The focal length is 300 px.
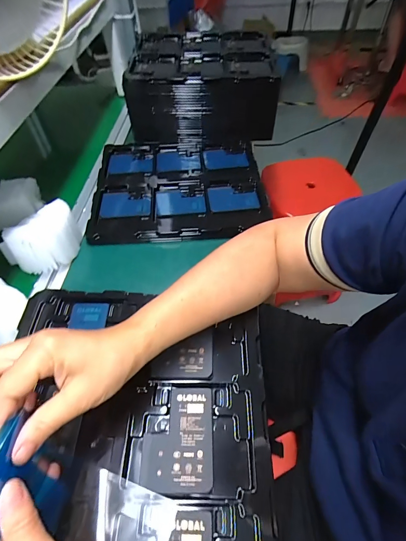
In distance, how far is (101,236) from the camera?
0.503m

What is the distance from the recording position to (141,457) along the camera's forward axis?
0.926 ft

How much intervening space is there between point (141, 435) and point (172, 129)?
1.996 feet

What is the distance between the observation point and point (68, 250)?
47.3 centimetres

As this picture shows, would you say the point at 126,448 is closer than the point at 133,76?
Yes

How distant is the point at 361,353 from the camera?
316 mm

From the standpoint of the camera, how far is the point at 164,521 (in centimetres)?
25.5

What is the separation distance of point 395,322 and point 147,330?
212 mm

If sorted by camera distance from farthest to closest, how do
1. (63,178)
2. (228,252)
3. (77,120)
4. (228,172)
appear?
1. (63,178)
2. (77,120)
3. (228,172)
4. (228,252)

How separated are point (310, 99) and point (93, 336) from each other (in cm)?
256.1

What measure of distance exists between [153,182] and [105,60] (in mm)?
446

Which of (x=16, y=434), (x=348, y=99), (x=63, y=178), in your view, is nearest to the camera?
(x=16, y=434)

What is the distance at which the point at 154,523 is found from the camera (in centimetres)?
25.4

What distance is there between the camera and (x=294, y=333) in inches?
23.61

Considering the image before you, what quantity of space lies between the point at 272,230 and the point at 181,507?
0.948 feet

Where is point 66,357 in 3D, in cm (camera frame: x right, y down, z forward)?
(-10.3, 6.6, 22.7)

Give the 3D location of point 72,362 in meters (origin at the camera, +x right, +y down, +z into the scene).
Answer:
(-0.099, 0.069, 0.228)

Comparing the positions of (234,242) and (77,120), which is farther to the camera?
(77,120)

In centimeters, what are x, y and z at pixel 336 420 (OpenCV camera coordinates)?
(15.5, 17.5, 35.2)

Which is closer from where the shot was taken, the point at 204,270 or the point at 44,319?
the point at 204,270

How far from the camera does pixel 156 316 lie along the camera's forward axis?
0.281 m

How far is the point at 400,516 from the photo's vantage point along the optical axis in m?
0.220

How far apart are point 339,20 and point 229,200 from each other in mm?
1968
